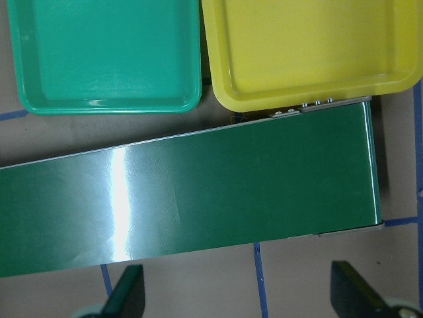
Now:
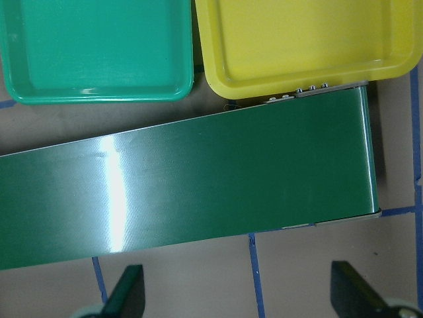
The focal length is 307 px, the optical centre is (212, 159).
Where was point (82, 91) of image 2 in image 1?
[92, 103]
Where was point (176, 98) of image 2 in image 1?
[185, 110]
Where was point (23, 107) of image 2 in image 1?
[35, 117]
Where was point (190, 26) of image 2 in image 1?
[198, 41]
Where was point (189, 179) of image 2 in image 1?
[196, 190]
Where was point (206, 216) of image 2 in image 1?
[213, 226]
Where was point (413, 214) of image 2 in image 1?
[415, 224]
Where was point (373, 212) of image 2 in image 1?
[376, 223]
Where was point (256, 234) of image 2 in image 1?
[261, 243]
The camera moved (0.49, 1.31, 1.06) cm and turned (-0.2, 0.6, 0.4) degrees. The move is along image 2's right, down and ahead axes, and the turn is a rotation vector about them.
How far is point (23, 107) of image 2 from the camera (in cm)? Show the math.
In image 1: (35, 117)
Lens distortion: small
Without the rotation = (35, 117) rotated by (0.2, -0.6, -0.4) degrees = (30, 117)
Parallax in y = 117 − 107 = 10 px
Pixels from centre = 117 − 159 = -42 px
Depth = (focal length × move down − pixels from centre × move ahead) / parallax = (307 × 1.31 − (-42) × 1.06) / 10 = (402.17 − (-44.52)) / 10 = 446.69 / 10 = 44.7 cm
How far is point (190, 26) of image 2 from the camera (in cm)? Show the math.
In image 1: (198, 41)
Lens distortion: small
Without the rotation = (198, 41) rotated by (0.2, -0.6, -0.4) degrees = (194, 40)
Parallax in y = 40 − 26 = 14 px
Pixels from centre = 40 − 159 = -119 px
Depth = (focal length × move down − pixels from centre × move ahead) / parallax = (307 × 1.31 − (-119) × 1.06) / 14 = (402.17 − (-126.14)) / 14 = 528.31 / 14 = 37.7 cm
